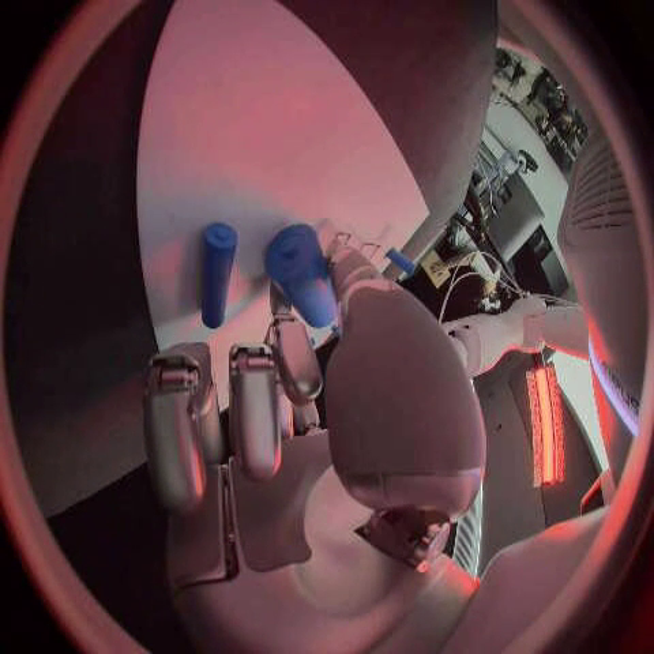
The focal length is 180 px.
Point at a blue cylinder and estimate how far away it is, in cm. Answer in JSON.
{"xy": [218, 239], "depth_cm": 6.4}
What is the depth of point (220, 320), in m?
0.094
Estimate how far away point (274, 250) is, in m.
0.094
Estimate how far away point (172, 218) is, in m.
0.052
